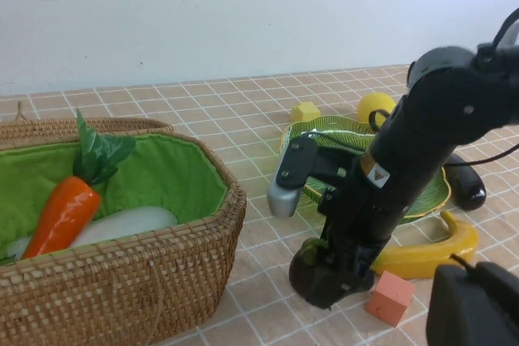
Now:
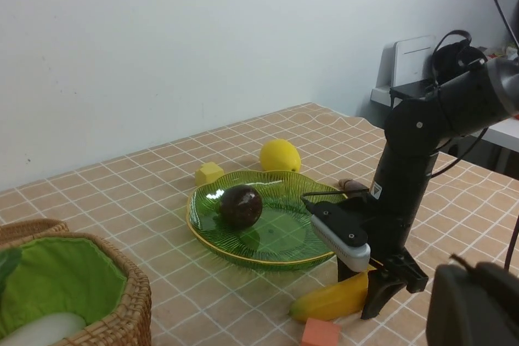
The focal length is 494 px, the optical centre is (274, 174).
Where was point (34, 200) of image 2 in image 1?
[140, 102]
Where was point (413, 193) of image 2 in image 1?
moved
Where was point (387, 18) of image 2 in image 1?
out of view
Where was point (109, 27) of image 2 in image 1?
out of view
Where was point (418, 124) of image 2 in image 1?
moved
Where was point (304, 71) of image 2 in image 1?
[419, 29]
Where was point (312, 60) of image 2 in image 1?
[431, 19]
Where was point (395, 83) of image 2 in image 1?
hidden
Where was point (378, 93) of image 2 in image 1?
hidden
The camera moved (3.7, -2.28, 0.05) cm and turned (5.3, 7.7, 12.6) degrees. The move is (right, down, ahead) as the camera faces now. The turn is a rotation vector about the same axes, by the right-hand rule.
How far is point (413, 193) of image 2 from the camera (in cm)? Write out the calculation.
Match in image 1: it moved, so can't triangulate
Estimated depth ≈ 51.6 cm
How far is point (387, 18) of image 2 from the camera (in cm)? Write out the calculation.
Match in image 1: out of view, so can't triangulate
Estimated depth ≈ 140.7 cm
